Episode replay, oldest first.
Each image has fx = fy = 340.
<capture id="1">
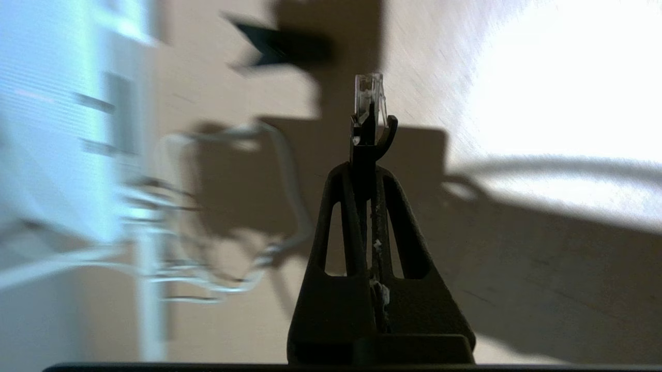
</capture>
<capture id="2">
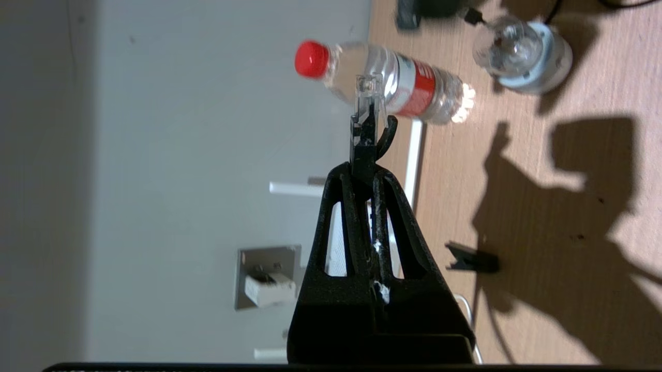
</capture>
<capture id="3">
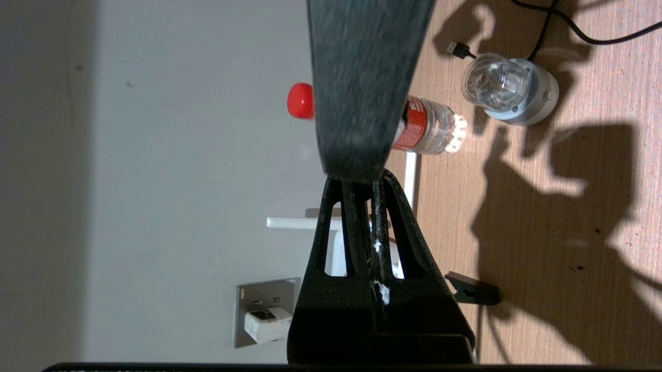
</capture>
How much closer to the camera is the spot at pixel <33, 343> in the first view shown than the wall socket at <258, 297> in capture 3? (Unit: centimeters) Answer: 14.2 cm
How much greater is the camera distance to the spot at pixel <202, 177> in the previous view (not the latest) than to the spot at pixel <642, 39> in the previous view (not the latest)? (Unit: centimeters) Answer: Around 15.6 cm
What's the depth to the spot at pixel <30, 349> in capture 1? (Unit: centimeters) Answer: Around 35.3 cm
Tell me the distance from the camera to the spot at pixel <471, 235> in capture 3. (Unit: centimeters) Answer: Around 43.4 cm
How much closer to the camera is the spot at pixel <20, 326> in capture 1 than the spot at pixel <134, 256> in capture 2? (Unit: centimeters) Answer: 7.7 cm
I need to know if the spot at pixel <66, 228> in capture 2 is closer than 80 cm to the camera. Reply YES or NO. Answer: YES
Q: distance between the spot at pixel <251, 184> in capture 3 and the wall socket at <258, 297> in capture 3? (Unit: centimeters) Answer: Around 16.8 cm
